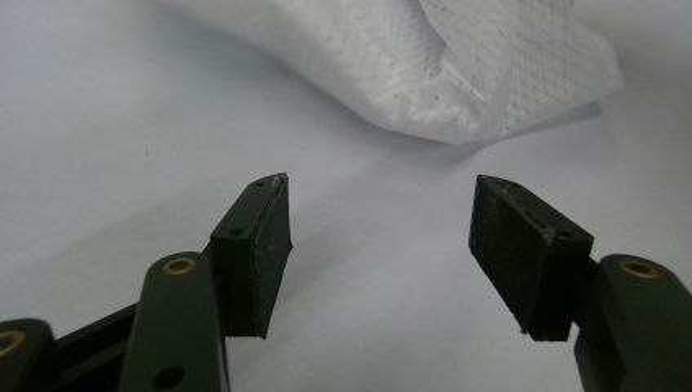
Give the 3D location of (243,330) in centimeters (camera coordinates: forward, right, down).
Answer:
(7.6, -2.2, 2.9)

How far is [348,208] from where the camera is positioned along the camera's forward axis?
0.153m

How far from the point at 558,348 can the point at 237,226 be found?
0.146 metres

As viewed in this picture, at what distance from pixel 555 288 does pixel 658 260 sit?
0.543 feet

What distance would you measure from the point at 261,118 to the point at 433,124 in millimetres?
82

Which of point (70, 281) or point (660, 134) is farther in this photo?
point (660, 134)

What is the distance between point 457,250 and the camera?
0.514 feet

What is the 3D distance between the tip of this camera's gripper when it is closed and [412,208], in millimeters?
53

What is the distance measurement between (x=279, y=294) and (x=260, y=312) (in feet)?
0.191

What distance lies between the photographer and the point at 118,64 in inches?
6.23

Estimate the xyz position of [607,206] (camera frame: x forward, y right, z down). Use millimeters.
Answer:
(192, 143, 6)

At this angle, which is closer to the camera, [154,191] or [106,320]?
[106,320]

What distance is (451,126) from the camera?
0.575 feet

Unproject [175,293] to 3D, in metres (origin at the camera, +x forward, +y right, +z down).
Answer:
(0.062, -0.030, 0.017)

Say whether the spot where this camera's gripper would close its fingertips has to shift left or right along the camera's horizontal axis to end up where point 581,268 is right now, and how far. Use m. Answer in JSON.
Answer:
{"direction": "right", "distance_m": 0.038}

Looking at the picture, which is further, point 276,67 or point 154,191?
point 276,67

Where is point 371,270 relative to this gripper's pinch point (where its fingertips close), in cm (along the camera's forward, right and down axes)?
(3.2, 0.0, 2.8)

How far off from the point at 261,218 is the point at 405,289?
0.274ft

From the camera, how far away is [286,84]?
17.5 cm

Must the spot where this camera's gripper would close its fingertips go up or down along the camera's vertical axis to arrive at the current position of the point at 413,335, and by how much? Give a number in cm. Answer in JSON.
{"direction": "down", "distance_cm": 5.2}

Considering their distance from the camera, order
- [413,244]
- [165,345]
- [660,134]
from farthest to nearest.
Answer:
[660,134], [413,244], [165,345]

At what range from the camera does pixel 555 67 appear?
0.645ft

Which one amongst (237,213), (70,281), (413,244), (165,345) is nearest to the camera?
(165,345)

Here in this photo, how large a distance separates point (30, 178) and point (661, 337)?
0.184m

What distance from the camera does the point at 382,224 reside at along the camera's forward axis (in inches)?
6.06

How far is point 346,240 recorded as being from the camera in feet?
0.482

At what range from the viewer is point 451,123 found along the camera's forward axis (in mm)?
175
